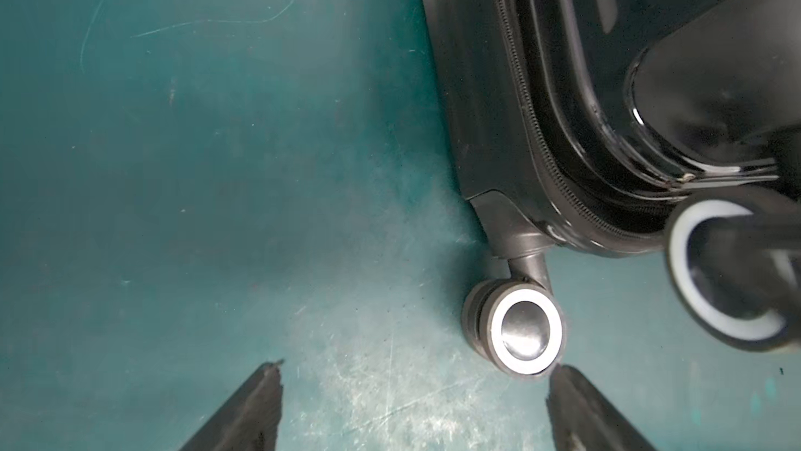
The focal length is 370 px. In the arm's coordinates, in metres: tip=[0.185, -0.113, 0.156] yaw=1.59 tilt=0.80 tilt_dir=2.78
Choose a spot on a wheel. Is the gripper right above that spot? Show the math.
Wheel: at (521, 331)
Going straight down, the gripper lands at: (334, 333)
Offset right in the picture ≈ 0.102 m
Offset up in the picture ≈ 0.002 m
Picture right, in the arm's axes = (cos(yaw), sin(yaw)) = (cos(1.59), sin(1.59)) = (-0.019, 1.000)
Picture up, in the arm's axes = (-sin(yaw), cos(yaw)) = (-1.000, -0.019)
Move = offset right · picture right + offset up · picture up = 0.102 · (-0.019, 1.000) + 0.002 · (-1.000, -0.019) = (-0.004, 0.102) m
Target = tip + move = (0.185, -0.113) + (-0.004, 0.102) = (0.181, -0.011) m
Distance to move = √((-0.004)² + 0.102²) = 0.102 m
Lined up (within 0.02 m)? 0.102 ≥ 0.02, so no
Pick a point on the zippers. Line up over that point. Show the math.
Zippers: at (508, 34)
Going straight down, the gripper lands at: (334, 333)
Offset right in the picture ≈ 0.064 m
Offset up in the picture ≈ 0.145 m
Picture right, in the arm's axes = (cos(yaw), sin(yaw)) = (cos(1.59), sin(1.59)) = (-0.019, 1.000)
Picture up, in the arm's axes = (-sin(yaw), cos(yaw)) = (-1.000, -0.019)
Move = offset right · picture right + offset up · picture up = 0.064 · (-0.019, 1.000) + 0.145 · (-1.000, -0.019) = (-0.146, 0.061) m
Target = tip + move = (0.185, -0.113) + (-0.146, 0.061) = (0.039, -0.052) m
Distance to move = √((-0.146)² + 0.061²) = 0.158 m
Lined up to begin with (within 0.02 m)? 0.158 ≥ 0.02, so no
